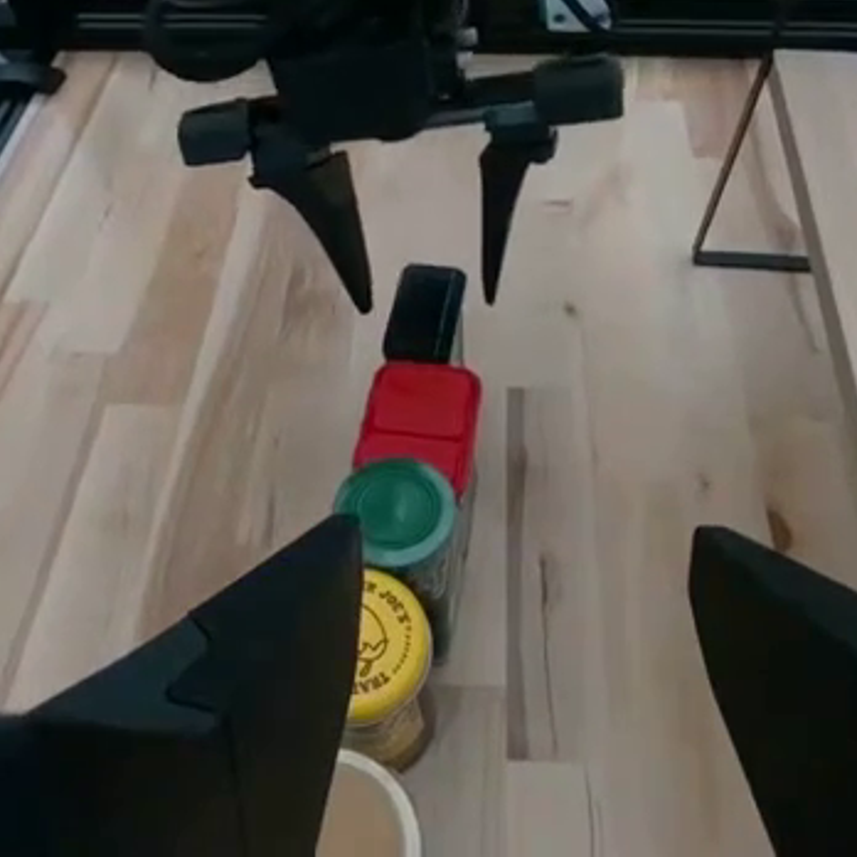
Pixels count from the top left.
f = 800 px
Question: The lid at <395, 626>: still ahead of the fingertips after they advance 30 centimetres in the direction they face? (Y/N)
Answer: N

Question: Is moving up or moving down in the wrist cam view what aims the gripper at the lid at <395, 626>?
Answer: down

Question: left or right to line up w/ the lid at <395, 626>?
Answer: left

